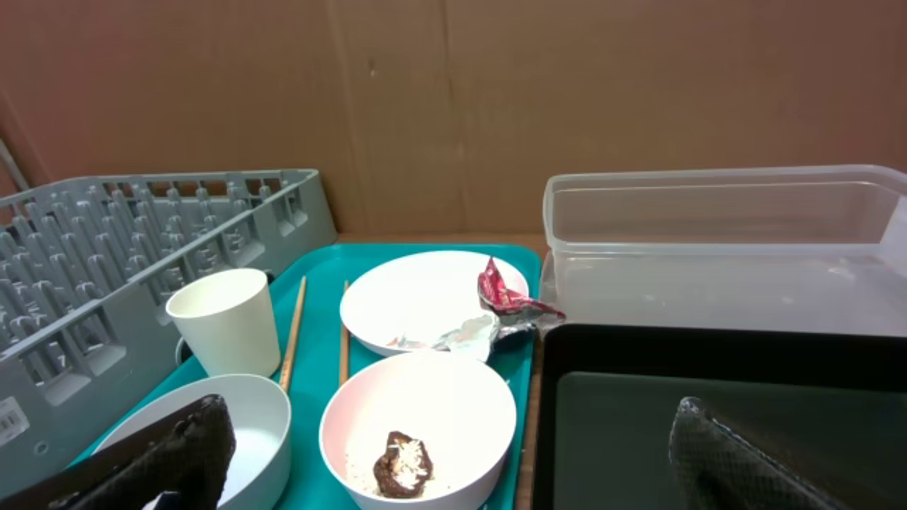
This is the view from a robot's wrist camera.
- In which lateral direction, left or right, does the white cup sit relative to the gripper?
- left
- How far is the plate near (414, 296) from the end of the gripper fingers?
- about 403mm
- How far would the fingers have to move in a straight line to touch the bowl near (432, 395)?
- about 244mm
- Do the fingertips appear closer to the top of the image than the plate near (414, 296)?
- no
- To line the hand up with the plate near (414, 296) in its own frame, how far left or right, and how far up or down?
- left: 40mm, down: 177mm
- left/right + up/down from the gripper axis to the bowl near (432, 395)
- left: 13mm, down: 159mm
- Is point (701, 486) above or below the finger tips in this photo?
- below
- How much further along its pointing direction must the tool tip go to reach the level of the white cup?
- about 227mm
